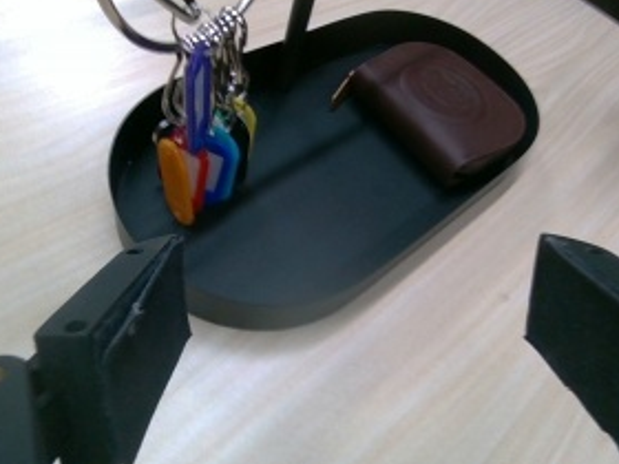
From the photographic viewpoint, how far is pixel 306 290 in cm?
24.6

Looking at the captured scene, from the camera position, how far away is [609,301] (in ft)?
0.246

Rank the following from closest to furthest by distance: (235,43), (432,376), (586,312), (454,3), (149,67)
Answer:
(586,312) < (235,43) < (432,376) < (149,67) < (454,3)

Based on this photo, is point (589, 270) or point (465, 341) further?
point (465, 341)

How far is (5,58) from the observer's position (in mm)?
288

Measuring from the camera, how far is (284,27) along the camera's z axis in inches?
14.40

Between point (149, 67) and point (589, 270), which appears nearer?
point (589, 270)

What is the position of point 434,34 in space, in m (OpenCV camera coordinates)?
(0.096, -0.152, 0.367)

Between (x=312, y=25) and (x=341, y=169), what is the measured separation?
0.483ft

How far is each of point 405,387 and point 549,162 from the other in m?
0.214

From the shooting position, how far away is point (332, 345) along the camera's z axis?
23.3 cm

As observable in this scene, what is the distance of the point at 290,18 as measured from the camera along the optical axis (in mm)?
278

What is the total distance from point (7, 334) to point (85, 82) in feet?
0.527

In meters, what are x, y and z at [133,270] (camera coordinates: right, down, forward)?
(-0.031, 0.007, 0.084)

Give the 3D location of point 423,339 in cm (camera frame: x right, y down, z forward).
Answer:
(5.8, 5.5, 24.5)

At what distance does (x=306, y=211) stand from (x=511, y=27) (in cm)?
31.1

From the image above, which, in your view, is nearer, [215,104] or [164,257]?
[164,257]

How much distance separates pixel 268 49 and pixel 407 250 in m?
0.155

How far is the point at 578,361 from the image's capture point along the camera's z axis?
8.3 centimetres

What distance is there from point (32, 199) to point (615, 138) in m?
0.415

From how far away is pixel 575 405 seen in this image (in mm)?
243

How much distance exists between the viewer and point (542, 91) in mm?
396

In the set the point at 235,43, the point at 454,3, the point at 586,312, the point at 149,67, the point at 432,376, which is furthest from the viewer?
the point at 454,3
